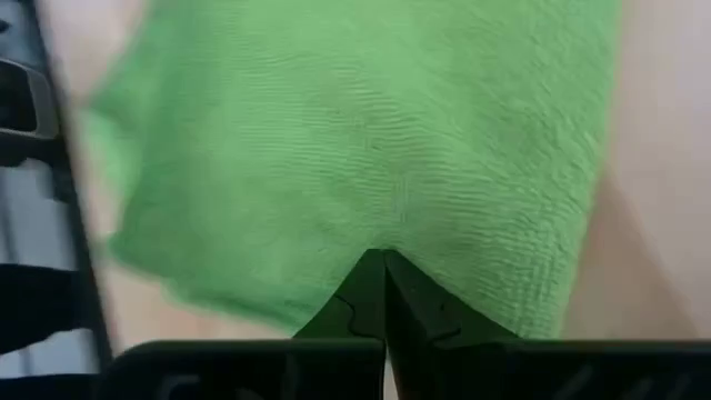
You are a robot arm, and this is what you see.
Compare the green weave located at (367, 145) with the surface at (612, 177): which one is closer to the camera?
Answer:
The surface at (612, 177).
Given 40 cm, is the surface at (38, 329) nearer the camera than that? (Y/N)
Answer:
Y.
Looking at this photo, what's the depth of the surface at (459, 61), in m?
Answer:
Approximately 0.109 m.
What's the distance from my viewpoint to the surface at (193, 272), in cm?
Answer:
Approximately 14.7 cm.
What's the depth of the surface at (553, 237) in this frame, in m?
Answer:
Approximately 0.096 m.
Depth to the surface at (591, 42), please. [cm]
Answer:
Approximately 9.7 cm.
